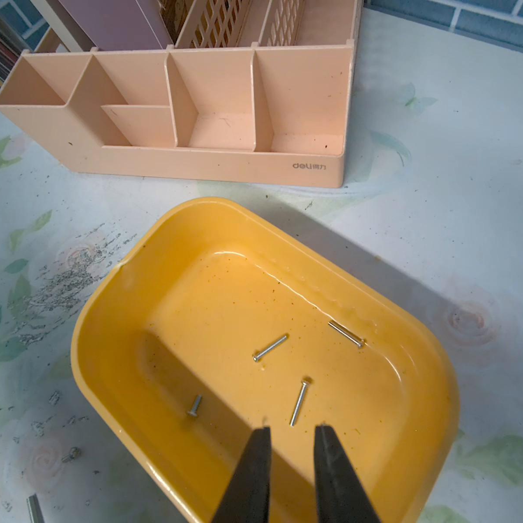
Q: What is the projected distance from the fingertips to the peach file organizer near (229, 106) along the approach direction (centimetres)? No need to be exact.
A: 29
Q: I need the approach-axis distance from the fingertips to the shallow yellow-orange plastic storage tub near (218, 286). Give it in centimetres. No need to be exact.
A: 19
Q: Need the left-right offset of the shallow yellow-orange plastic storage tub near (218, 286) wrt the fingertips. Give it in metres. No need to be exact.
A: left: 0.07
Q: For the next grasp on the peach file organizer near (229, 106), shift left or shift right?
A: left
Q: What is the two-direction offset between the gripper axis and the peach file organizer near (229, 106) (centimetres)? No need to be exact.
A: left: 6 / up: 9
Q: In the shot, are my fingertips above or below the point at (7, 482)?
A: above
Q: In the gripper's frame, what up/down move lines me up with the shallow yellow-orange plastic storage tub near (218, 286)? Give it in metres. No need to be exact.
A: down: 0.05
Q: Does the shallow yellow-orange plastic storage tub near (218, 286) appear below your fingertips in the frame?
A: no
